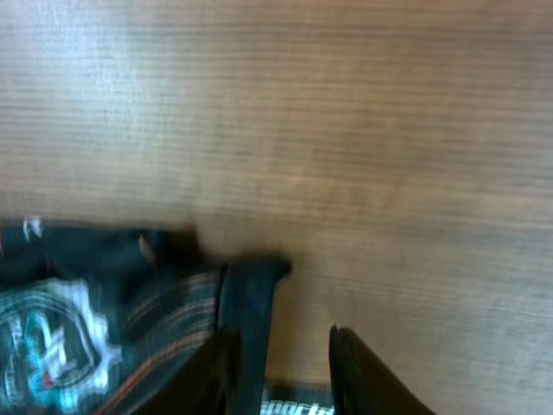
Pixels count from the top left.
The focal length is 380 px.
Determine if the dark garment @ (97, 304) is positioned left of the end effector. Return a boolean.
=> true
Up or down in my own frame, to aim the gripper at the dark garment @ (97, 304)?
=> down
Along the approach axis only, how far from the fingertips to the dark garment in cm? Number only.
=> 4.6
